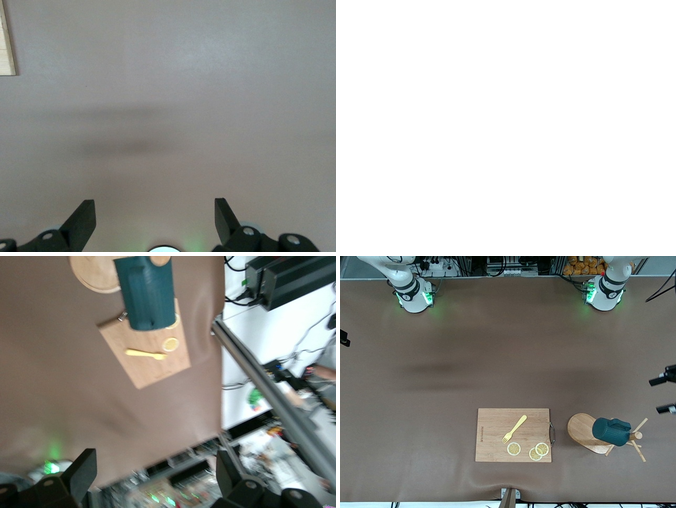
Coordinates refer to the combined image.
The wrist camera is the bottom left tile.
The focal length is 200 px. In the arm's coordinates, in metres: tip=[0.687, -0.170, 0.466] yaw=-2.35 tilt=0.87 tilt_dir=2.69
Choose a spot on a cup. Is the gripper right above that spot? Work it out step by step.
Cup: at (146, 292)
Spot straight below the gripper: (85, 256)
Gap right in the picture ≈ 0.057 m
Gap up in the picture ≈ 0.035 m, ignoring height (the point only appears below the landing spot because of the viewpoint)
Picture right, in the arm's axes = (cos(yaw), sin(yaw)) = (cos(-2.35), sin(-2.35)) = (-0.703, -0.711)
Picture up, in the arm's axes = (-sin(yaw), cos(yaw)) = (0.711, -0.703)
Move = gap right × picture right + gap up × picture up = 0.057 × (-0.703, -0.711) + 0.035 × (0.711, -0.703) = (-0.015, -0.065) m
Goal = tip + move = (0.687, -0.170) + (-0.015, -0.065) = (0.672, -0.235) m
Distance to move = √((-0.015)² + (-0.065)²) = 0.067 m
Lined up (within 0.02 m)? 0.067 ≥ 0.02, so no
